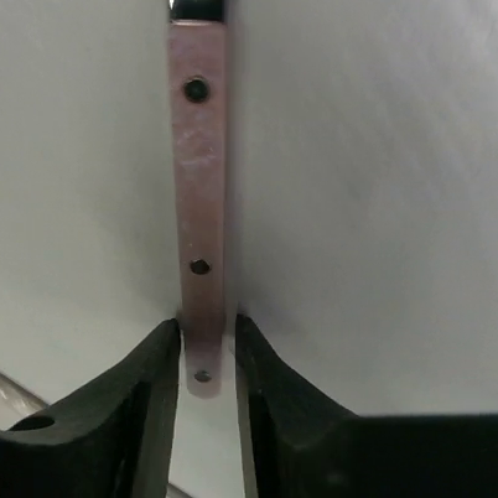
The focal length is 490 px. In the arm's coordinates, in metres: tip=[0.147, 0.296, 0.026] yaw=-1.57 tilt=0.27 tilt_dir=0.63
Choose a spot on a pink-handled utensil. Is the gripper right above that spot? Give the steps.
Pink-handled utensil: pixel (201, 186)
Where the gripper would land: (207, 327)
Offset right in the picture ≈ 0.002 m
Offset up in the picture ≈ 0.052 m
Picture right, in the arm's axes = (cos(yaw), sin(yaw)) = (cos(-1.57), sin(-1.57)) = (0.001, -1.000)
Picture up, in the arm's axes = (-sin(yaw), cos(yaw)) = (1.000, 0.001)
Move = offset right × picture right + offset up × picture up = 0.002 × (0.001, -1.000) + 0.052 × (1.000, 0.001) = (0.052, -0.002) m
New position = tip + move = (0.147, 0.296) + (0.052, -0.002) = (0.199, 0.294) m
Distance to move = √(0.052² + (-0.002)²) = 0.052 m
Lined up (within 0.02 m)? 0.052 ≥ 0.02, so no
